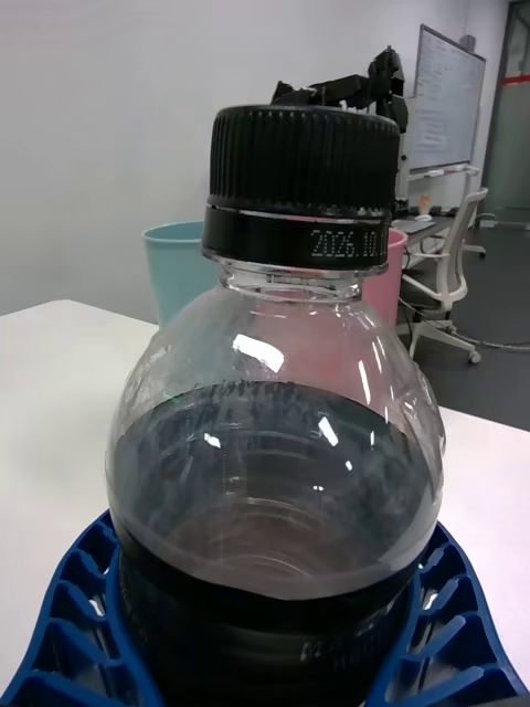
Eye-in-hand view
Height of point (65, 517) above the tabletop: 0.000 metres
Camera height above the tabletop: 0.298 metres
